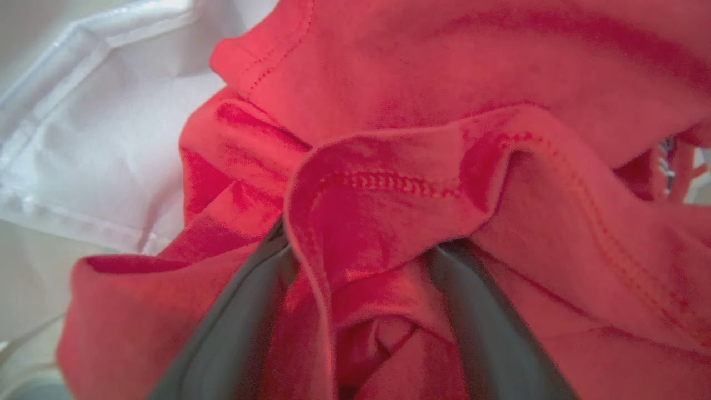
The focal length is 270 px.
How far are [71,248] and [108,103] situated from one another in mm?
53

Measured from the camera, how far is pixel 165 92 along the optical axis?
0.102 meters

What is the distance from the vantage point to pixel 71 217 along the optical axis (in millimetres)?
88

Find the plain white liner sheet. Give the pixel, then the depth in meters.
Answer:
(84, 138), 0.087 meters

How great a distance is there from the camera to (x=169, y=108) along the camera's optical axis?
0.106 meters

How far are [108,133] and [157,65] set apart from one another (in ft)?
0.098

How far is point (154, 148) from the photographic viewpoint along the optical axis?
106 mm

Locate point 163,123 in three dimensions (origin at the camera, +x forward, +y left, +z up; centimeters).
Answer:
(10.6, 7.7, 2.7)

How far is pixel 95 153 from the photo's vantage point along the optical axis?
0.090m

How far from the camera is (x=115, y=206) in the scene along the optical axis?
10.0 centimetres

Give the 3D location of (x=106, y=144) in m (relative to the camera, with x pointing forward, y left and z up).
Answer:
(0.092, 0.088, 0.016)

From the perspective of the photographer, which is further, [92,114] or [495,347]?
[92,114]

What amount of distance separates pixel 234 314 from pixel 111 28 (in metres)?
0.098

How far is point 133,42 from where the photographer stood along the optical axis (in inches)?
3.47

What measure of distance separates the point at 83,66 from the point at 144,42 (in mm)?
20

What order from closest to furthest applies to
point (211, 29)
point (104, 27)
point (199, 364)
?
point (199, 364)
point (104, 27)
point (211, 29)

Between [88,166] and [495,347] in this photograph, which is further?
[88,166]

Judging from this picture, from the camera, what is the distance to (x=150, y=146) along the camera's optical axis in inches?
4.10
